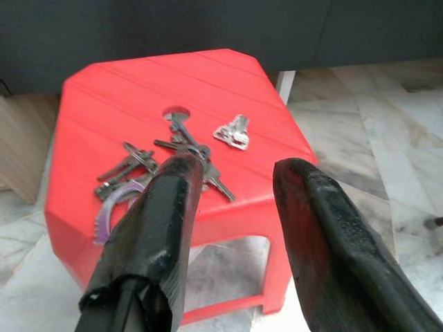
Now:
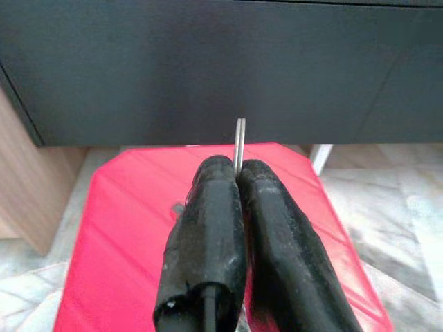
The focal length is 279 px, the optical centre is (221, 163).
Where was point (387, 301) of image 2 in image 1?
hidden
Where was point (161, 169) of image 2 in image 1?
[127, 74]
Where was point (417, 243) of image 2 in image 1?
[373, 157]
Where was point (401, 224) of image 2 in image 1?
[359, 143]
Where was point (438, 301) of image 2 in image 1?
[388, 199]
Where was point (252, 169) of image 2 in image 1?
on the gripper
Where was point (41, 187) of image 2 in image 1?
[16, 137]
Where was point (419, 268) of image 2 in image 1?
[374, 176]
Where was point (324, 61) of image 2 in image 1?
out of view
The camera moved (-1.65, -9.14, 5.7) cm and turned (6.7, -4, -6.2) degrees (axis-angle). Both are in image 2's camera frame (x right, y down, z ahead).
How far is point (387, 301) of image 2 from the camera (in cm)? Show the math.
Match in image 1: hidden, so can't triangulate
Depth ≈ 67.3 cm
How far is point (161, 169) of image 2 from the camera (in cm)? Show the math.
Match in image 1: (127, 74)
Lens distortion: small
Without the rotation = (127, 74) rotated by (-6.7, 4, 6.2) degrees = (159, 102)
Disparity in y = 102 - 169 = -67 px
Pixels from centre = 102 - 163 = -61 px
Depth = (focal length · move down - pixels from centre · move ahead) / disparity = (279 · (-9.14) - (-61) · 5.7) / (-67) = (-2550.06 - (-347.7)) / (-67) = -2202.36 / (-67) = 32.9 cm
